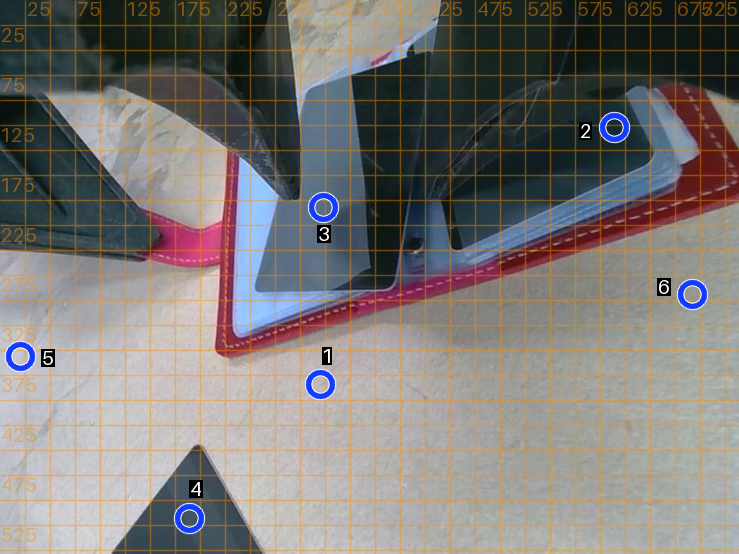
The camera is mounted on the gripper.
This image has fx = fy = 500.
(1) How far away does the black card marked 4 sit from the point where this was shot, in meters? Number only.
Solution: 0.158
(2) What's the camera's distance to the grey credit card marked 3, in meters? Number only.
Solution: 0.166
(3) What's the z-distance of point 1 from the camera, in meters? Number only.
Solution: 0.154
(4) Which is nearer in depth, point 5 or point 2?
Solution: point 2
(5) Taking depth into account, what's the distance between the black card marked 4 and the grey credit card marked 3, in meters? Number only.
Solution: 0.112
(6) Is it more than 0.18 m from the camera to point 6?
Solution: No.
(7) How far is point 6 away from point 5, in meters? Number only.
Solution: 0.299
